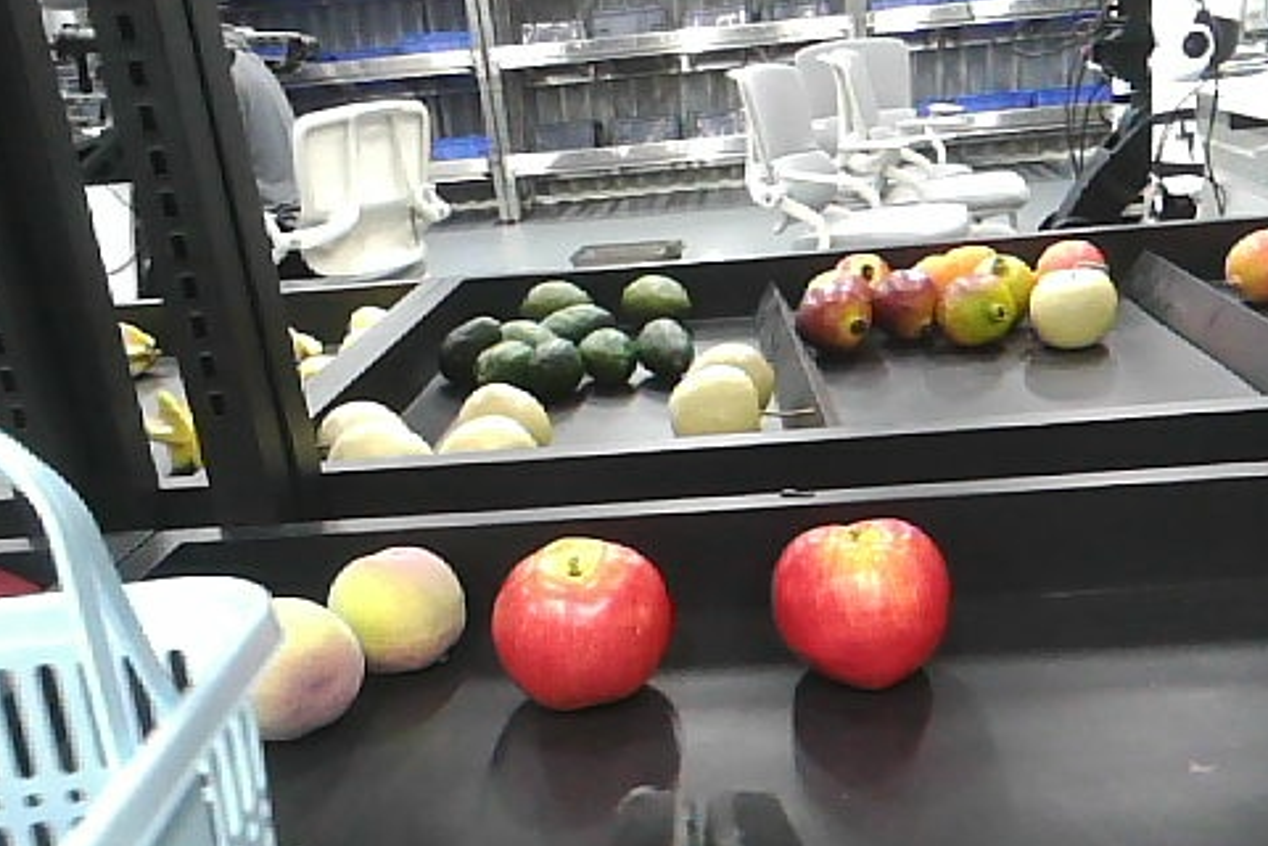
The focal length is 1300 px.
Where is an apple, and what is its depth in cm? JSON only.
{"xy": [582, 614], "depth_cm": 69.4}
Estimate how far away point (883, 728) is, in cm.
69.0
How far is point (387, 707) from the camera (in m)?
0.756
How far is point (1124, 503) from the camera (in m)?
0.799
